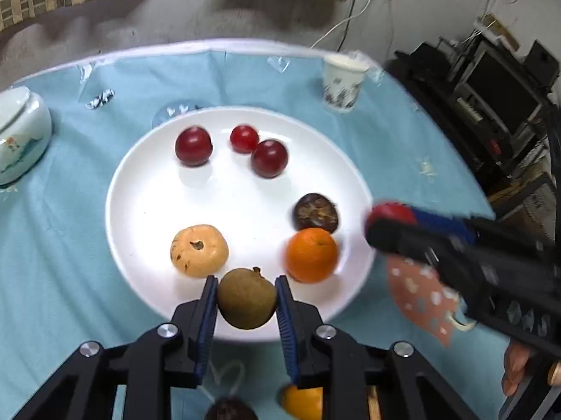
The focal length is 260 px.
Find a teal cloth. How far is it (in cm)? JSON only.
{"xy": [56, 292], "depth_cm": 18.2}
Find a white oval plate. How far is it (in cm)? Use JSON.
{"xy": [157, 197], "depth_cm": 24.6}
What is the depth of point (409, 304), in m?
0.224
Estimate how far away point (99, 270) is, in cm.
20.2
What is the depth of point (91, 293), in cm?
18.9
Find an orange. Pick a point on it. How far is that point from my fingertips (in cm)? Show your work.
Where the fingertips would meet: pixel (244, 283), depth ~ 13.1 cm
Orange: pixel (312, 254), depth ~ 19.7 cm
Forward = object depth - fingertip depth = 19.7 - 13.1 = 6.6 cm
Right of the fingertips ~ 5.3 cm
Down from the fingertips ~ -0.5 cm
Straight-line distance = sqrt(forward**2 + right**2 + down**2) = sqrt(6.6**2 + 5.3**2 + (-0.5)**2) = 8.5 cm
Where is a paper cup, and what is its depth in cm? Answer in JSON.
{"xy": [342, 72], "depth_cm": 31.6}
